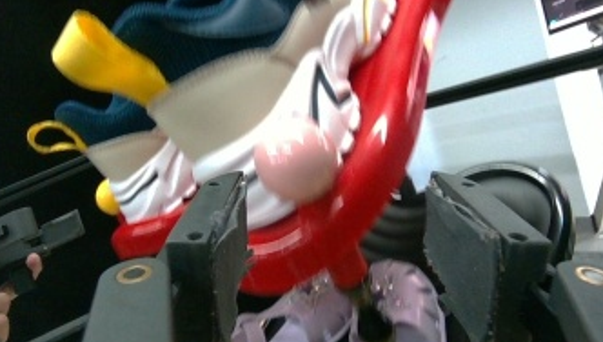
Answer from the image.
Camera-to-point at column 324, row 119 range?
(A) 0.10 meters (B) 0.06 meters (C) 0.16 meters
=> C
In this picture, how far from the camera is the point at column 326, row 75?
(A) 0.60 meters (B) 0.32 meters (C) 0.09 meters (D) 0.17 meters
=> D
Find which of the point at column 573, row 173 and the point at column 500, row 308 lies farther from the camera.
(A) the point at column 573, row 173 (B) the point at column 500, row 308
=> A
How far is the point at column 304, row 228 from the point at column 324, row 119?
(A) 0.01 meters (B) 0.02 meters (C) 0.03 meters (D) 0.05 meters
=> D
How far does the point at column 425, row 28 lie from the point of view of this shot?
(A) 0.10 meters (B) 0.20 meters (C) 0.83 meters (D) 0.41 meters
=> B
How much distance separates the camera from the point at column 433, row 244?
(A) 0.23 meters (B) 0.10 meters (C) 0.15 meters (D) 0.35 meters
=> B
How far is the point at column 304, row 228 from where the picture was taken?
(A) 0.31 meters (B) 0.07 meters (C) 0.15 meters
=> C
